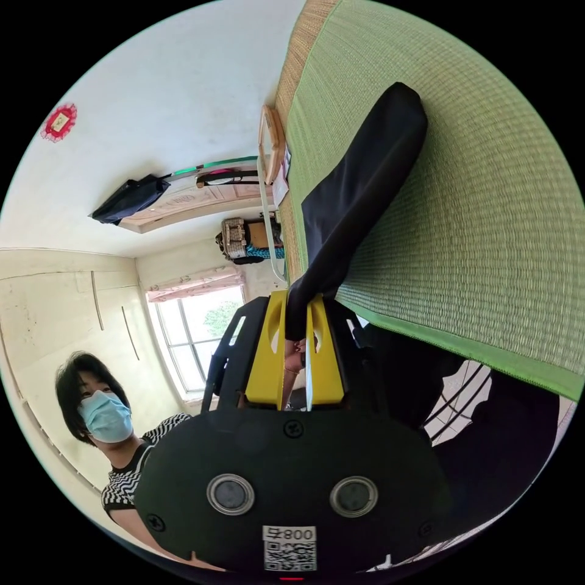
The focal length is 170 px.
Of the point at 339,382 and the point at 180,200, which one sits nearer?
the point at 339,382

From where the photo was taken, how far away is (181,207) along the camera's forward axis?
1.718m

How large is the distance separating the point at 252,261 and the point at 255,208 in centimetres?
102.2

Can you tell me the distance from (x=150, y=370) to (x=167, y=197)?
3.504 m

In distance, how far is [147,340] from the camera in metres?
2.887

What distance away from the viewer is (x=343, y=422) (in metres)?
0.045

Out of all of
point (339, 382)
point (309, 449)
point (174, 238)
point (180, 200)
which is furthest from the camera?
point (174, 238)

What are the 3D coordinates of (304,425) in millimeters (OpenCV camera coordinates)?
(3, 41, 45)

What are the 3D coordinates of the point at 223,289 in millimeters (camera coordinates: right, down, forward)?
(-1408, -141, 3192)

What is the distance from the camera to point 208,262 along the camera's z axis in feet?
10.059

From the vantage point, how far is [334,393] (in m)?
0.061

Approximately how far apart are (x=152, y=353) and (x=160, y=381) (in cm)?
67.3

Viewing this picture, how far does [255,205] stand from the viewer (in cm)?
210.8

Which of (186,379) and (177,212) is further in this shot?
(186,379)

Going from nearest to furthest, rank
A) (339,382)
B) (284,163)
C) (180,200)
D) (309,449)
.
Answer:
(309,449) → (339,382) → (284,163) → (180,200)

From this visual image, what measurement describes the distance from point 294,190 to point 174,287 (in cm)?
343.2

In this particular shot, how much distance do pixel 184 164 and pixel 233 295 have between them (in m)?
2.685

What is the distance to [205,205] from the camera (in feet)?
6.232

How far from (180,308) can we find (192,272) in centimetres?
87.5

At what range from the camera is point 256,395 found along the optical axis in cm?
6.0

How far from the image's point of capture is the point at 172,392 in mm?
3198

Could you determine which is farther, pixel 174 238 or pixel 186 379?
pixel 186 379

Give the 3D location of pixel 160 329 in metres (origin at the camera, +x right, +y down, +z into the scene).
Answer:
(-3.090, 0.771, 3.182)
